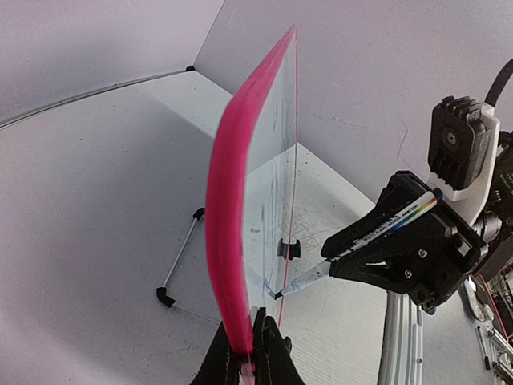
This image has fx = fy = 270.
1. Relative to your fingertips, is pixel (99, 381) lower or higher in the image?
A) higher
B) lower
B) lower
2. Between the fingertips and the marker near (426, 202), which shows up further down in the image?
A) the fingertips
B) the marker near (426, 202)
A) the fingertips
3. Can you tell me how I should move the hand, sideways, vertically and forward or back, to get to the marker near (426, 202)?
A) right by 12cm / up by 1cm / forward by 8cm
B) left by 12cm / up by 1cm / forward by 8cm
A) right by 12cm / up by 1cm / forward by 8cm
